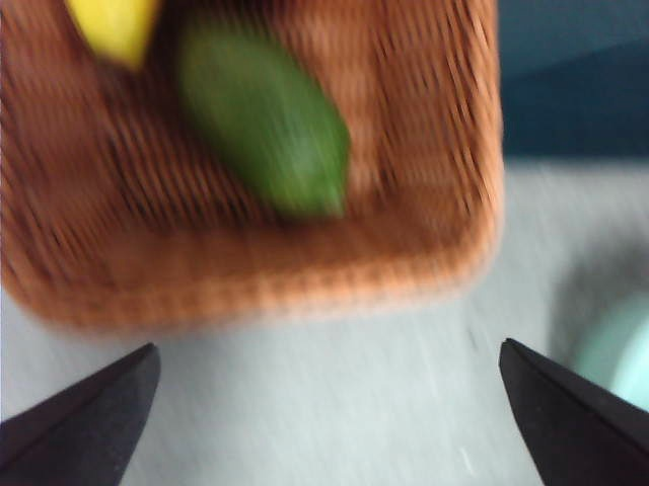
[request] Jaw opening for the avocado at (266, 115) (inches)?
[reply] 1.9 in
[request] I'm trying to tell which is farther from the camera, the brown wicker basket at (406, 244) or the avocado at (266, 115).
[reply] the brown wicker basket
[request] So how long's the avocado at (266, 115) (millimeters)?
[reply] 94 mm
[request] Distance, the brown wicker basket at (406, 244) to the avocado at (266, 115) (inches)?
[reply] 3.3 in
